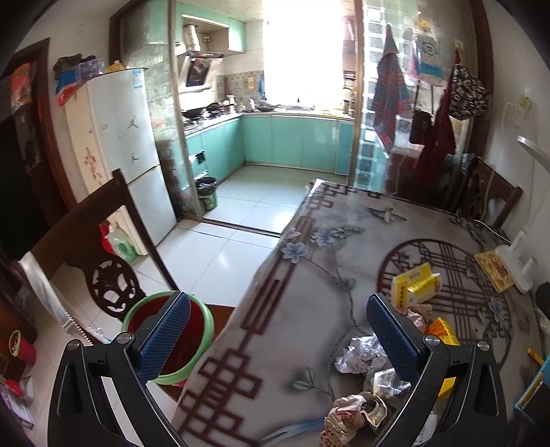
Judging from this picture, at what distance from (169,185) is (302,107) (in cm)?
196.2

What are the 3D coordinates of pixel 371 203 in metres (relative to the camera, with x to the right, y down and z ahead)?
(0.312, -0.094, 0.638)

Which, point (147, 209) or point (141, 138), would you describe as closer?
point (141, 138)

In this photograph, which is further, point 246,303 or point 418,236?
point 418,236

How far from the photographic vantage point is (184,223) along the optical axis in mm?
1865

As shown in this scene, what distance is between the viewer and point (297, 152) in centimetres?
260.6

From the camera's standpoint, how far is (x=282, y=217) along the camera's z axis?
6.168 ft

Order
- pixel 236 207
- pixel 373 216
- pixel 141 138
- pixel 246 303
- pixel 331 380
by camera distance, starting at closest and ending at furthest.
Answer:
pixel 331 380, pixel 246 303, pixel 373 216, pixel 141 138, pixel 236 207

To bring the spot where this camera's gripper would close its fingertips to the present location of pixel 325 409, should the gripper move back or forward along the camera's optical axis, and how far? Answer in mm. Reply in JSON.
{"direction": "forward", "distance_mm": 86}

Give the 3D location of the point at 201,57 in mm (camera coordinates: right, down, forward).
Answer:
(-870, -2057, 1754)

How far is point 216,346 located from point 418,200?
1266mm

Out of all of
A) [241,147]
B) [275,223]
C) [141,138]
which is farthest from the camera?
[241,147]

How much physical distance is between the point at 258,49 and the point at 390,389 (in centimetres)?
358.1

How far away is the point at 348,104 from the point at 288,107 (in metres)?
0.806

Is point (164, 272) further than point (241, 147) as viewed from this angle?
No

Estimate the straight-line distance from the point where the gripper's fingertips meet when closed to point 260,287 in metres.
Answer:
0.284

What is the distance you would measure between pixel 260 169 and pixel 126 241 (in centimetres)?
195.3

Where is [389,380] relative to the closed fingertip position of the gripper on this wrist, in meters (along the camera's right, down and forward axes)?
(0.153, 0.165, 0.072)

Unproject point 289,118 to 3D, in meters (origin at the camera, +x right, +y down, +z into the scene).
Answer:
(0.172, -1.394, 2.349)

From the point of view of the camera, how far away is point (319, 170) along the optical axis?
2.653 meters

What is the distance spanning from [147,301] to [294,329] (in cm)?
38.8

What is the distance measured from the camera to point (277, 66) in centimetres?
237.7

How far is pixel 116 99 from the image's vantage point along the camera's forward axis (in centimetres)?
87.8

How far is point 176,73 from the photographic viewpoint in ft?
3.577

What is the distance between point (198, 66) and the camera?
1.837m

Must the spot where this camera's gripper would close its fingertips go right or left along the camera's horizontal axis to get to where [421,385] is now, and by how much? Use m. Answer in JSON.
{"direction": "right", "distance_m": 0.045}

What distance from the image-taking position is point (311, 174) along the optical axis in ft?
8.541
